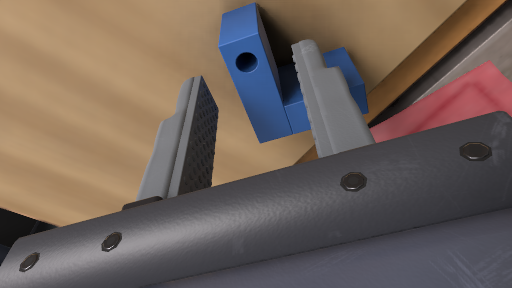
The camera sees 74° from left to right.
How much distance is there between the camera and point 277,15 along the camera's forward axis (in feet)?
0.568

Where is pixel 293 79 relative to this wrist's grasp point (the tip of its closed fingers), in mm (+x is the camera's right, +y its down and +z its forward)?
(21, -4, 23)

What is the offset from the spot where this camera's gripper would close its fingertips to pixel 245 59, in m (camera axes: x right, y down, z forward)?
(-0.003, -0.010, 0.005)

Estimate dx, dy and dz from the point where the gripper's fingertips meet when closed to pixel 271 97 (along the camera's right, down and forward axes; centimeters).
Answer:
(0.9, 0.8, 0.4)

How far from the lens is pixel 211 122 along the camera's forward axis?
14.5 centimetres

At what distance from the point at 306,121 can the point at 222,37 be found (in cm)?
5.6

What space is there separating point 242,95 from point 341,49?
0.215ft

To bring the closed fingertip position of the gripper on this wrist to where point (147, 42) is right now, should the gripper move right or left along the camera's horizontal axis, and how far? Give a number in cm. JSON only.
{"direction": "left", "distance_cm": 5.6}

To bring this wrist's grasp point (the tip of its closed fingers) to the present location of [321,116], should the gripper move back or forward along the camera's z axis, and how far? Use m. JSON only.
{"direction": "back", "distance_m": 0.053}

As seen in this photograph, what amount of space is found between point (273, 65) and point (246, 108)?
26 mm

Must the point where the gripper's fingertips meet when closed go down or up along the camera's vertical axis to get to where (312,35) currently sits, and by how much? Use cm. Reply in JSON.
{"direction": "up", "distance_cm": 2.8}

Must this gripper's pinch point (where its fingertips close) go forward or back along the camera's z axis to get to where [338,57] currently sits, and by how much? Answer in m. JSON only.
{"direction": "forward", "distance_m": 0.025}

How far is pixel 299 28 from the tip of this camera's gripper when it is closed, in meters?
0.046

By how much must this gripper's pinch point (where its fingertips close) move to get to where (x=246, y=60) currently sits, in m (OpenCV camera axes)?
(-0.003, -0.009, 0.005)

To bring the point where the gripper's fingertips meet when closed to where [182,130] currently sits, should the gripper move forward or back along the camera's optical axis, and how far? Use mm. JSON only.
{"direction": "back", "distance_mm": 33}

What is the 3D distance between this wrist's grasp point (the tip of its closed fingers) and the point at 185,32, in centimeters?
5.1

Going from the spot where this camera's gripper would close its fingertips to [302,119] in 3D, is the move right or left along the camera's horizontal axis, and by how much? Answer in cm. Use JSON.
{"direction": "right", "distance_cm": 2.4}

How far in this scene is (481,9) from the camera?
193mm

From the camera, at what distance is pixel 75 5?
0.167 meters

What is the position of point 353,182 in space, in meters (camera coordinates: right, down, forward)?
(0.017, 0.007, 0.061)
